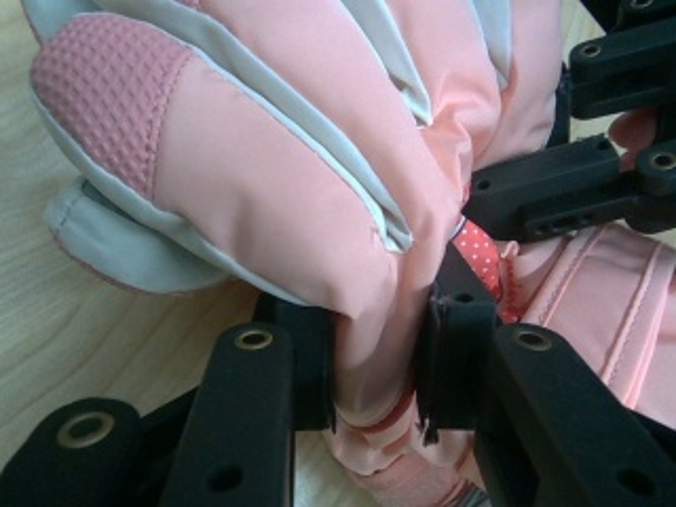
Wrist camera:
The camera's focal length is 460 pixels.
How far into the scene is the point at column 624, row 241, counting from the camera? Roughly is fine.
12 cm
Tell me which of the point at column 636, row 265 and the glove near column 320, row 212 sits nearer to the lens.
The glove near column 320, row 212
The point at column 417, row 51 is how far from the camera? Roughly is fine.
8 cm
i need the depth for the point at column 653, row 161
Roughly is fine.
10 cm
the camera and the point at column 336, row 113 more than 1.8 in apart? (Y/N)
Y
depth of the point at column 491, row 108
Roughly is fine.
8 cm
